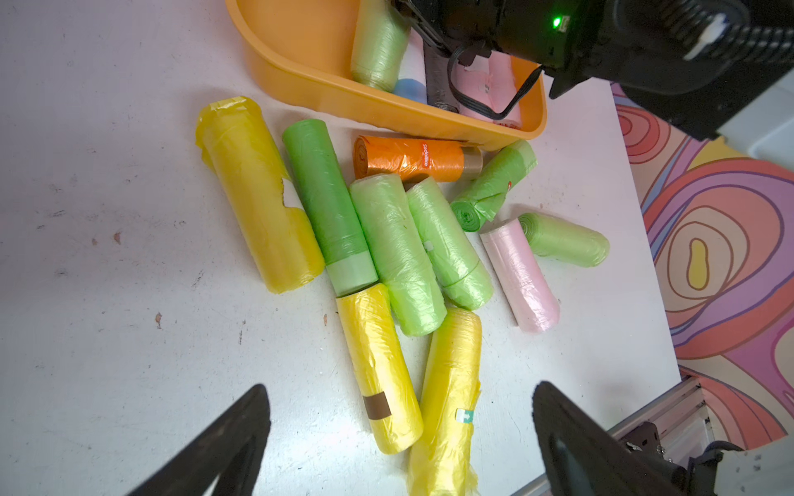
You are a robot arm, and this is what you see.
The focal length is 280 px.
(1) Give me the longest visible dimension of the pink roll at (530, 298). Round it.
Solution: 13 cm.
